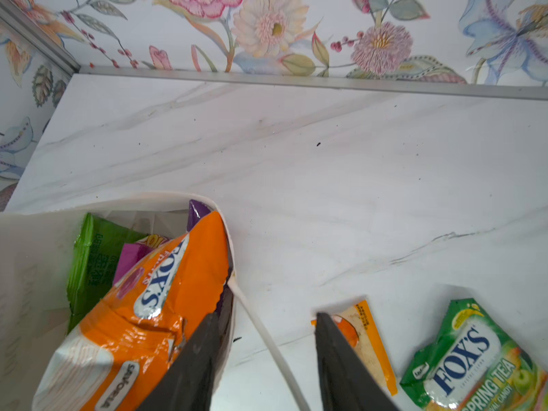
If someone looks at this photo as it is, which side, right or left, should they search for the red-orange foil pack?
Left
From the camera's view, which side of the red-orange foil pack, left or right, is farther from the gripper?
Left
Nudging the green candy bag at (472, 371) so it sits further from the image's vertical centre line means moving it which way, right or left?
Right
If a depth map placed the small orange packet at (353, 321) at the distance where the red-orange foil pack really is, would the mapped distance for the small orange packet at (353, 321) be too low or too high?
Too low
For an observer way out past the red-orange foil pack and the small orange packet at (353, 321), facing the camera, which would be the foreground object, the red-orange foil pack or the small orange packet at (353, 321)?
The small orange packet
